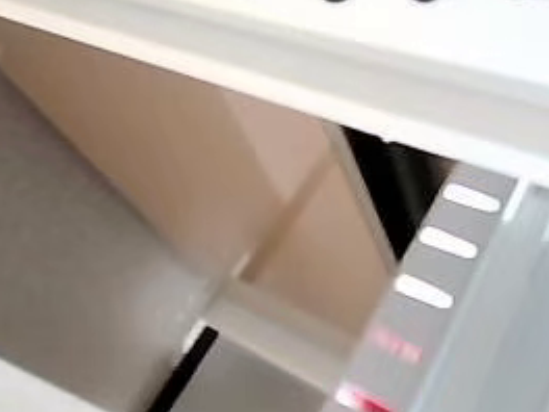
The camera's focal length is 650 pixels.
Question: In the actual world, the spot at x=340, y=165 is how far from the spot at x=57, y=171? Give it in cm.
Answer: 59.1

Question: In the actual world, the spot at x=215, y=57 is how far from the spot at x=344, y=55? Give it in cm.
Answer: 6.4

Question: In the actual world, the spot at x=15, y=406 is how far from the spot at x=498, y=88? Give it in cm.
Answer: 94.5

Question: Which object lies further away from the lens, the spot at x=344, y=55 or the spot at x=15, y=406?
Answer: spot at x=15, y=406

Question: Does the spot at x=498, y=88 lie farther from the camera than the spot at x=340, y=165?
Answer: No

